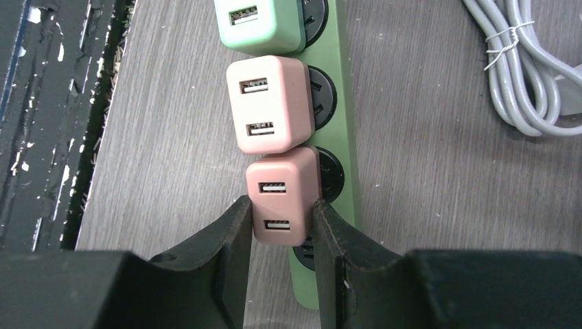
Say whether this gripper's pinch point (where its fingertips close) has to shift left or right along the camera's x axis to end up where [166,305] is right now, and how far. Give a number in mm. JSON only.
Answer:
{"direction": "left", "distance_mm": 18}

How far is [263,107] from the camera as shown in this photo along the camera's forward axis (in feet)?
0.41

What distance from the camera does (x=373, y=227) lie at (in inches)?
9.15

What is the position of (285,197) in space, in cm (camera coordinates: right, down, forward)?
(-0.1, 1.3, 13.2)

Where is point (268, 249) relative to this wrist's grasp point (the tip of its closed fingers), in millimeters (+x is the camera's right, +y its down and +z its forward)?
(-11, 44, 76)

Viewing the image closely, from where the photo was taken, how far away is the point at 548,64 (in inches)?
8.57

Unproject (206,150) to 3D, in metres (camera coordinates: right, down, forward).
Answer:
(-0.061, -0.013, 0.226)

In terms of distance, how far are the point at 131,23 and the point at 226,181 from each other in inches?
5.60

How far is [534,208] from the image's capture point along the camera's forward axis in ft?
0.80

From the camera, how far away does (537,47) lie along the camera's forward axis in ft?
0.72

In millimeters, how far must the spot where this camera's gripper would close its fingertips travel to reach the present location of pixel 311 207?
16

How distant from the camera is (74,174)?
0.22 meters

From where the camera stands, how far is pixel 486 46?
24.8 cm

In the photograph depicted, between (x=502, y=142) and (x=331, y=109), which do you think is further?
(x=502, y=142)

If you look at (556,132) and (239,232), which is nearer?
(239,232)

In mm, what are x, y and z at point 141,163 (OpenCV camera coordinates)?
(-109, -4, 222)

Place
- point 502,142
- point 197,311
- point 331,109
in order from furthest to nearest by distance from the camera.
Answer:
1. point 502,142
2. point 331,109
3. point 197,311

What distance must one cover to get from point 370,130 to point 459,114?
7.7cm

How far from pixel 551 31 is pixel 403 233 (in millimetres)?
218

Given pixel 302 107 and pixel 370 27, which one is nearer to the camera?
pixel 302 107

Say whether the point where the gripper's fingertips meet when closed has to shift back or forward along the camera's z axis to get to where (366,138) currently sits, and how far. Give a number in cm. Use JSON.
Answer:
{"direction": "forward", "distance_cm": 8.6}

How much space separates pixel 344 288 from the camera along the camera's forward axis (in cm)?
6.7

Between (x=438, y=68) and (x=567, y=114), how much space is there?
0.365ft

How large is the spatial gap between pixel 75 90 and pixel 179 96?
7.7 cm

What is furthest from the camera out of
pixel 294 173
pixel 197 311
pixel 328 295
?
pixel 294 173

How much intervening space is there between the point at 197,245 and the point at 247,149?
0.182 ft

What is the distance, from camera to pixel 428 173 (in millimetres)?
238
